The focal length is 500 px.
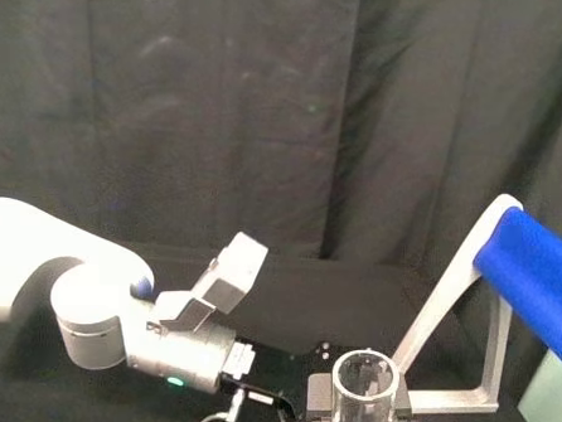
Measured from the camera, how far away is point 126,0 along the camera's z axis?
0.72 meters

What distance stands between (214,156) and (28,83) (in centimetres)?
29.6

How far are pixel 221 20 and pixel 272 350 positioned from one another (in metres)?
0.49

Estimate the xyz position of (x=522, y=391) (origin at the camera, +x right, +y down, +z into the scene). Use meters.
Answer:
(0.508, 0.380, 0.993)

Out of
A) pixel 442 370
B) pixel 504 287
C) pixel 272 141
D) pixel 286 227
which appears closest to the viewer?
pixel 504 287

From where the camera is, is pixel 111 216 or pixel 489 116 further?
pixel 111 216

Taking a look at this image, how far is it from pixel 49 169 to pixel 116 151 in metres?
0.12

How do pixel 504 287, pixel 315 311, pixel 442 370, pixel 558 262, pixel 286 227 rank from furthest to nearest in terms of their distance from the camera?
pixel 286 227 → pixel 315 311 → pixel 442 370 → pixel 504 287 → pixel 558 262

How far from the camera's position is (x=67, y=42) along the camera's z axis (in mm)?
751

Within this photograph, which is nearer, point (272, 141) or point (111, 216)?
point (272, 141)

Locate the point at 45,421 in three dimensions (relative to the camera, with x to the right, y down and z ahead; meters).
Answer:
(-0.229, 0.206, 0.493)

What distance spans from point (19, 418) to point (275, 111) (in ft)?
1.70

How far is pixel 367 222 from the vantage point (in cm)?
87.6

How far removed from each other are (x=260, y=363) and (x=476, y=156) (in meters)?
0.56

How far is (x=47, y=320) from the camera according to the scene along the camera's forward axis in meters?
0.63

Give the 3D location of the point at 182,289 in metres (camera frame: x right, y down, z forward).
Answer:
(-0.146, 0.117, 0.751)

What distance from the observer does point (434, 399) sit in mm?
578

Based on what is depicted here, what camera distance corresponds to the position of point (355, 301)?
2.560 ft

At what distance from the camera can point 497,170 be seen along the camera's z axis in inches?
32.05

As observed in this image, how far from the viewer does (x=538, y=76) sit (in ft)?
2.46

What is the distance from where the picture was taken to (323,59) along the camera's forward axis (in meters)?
0.74

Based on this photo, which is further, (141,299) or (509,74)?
(509,74)

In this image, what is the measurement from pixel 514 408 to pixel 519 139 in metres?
0.43
